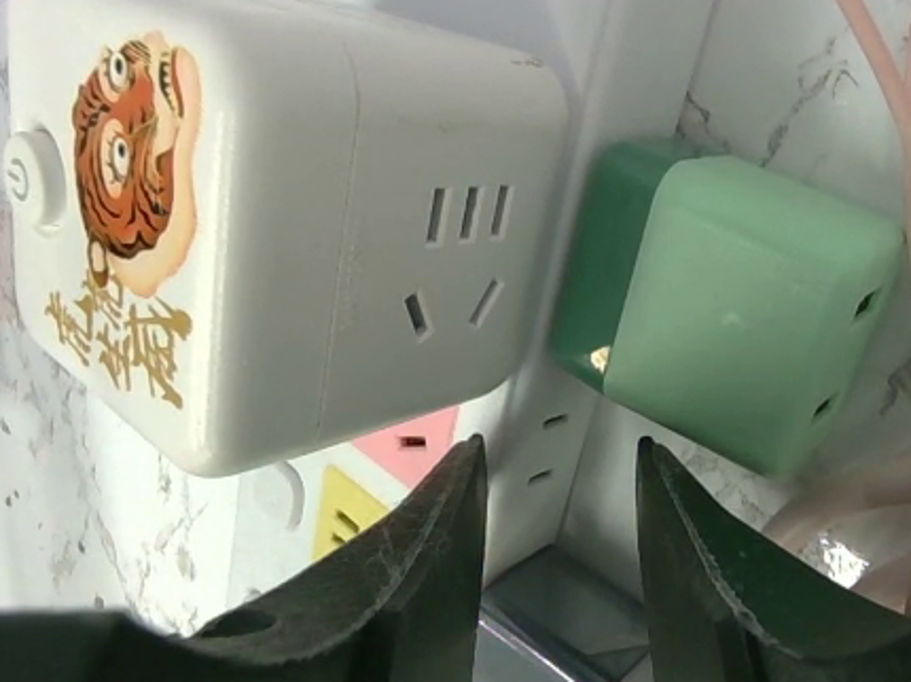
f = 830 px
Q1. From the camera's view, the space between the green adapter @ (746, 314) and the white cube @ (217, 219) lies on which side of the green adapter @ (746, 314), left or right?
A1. left

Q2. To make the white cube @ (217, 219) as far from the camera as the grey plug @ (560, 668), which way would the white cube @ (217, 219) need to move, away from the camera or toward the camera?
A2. away from the camera

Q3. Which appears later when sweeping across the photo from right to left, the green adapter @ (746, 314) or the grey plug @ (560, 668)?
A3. the grey plug

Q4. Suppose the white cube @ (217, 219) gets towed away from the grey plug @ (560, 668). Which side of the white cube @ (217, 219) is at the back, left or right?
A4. right

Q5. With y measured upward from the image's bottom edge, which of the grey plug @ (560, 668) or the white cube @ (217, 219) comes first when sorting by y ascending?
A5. the grey plug

